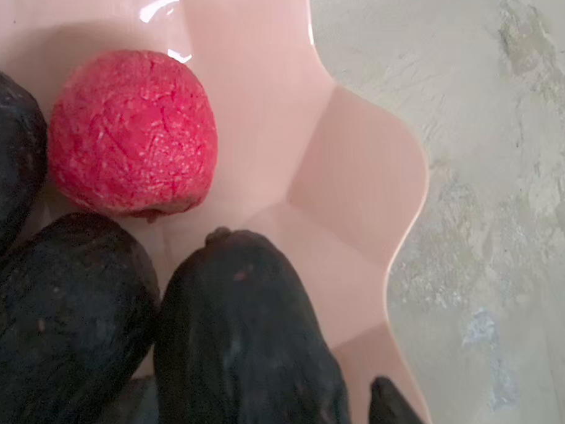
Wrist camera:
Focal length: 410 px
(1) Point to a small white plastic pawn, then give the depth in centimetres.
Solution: Not in this picture.
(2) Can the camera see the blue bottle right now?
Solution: Nope.
